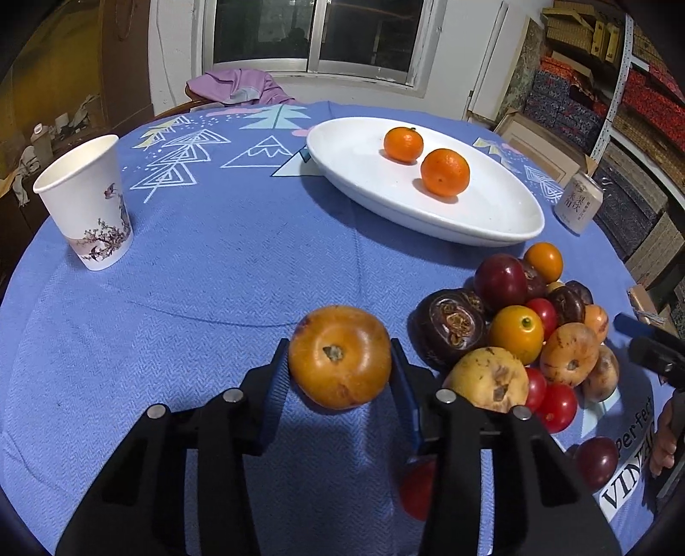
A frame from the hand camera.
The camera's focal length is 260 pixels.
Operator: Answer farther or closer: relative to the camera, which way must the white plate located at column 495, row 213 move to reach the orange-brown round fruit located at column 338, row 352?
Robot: Closer
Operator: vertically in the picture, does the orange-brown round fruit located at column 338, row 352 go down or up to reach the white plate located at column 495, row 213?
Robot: Up
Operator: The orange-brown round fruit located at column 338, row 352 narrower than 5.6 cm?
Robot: Yep
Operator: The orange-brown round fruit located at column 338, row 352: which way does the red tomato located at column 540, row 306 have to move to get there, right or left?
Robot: Left
